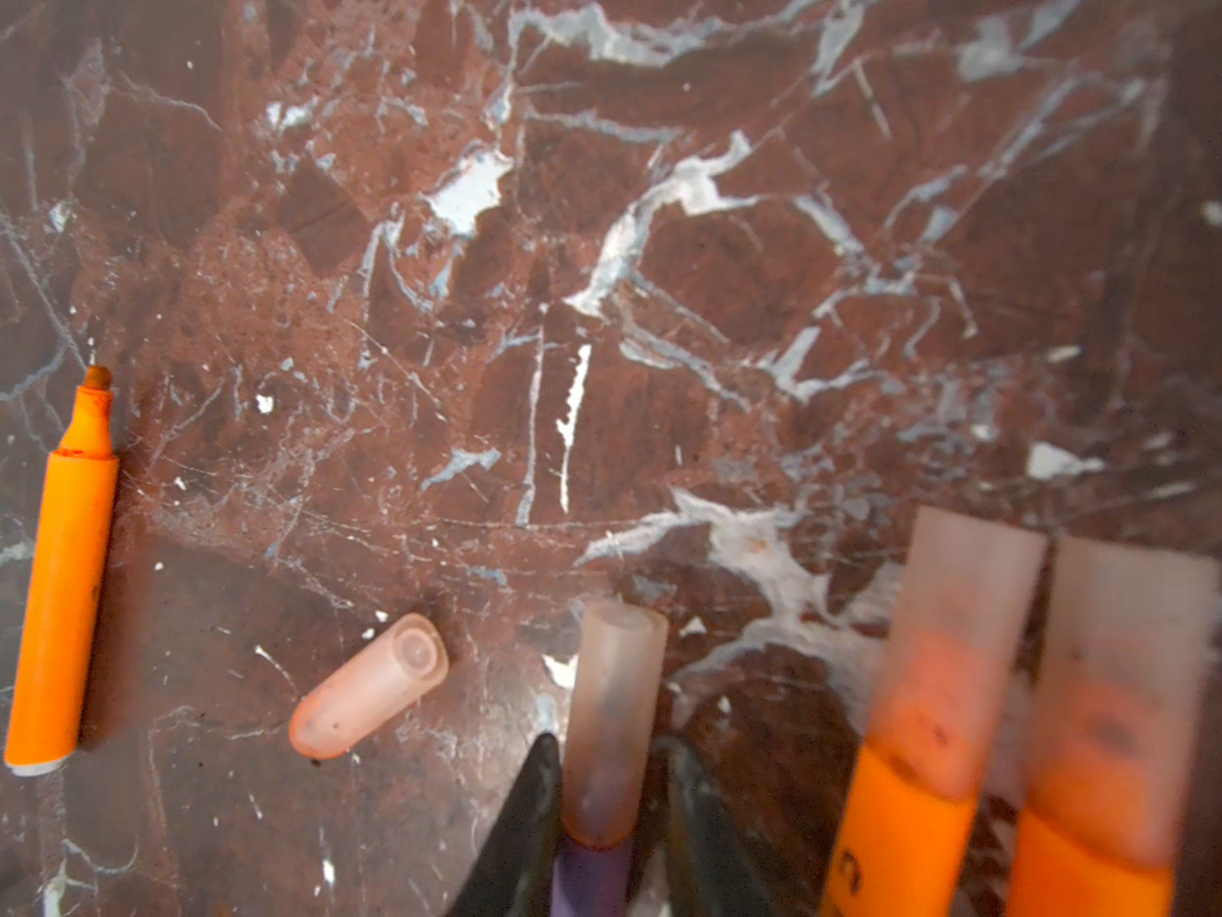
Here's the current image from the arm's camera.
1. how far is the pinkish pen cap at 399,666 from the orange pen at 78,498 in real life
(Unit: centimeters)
13.0 cm.
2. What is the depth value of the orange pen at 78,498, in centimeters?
15.5 cm.
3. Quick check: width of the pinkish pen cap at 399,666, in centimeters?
1.5 cm.
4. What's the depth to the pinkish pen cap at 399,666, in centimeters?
10.5 cm.
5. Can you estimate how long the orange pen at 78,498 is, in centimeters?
12.3 cm.
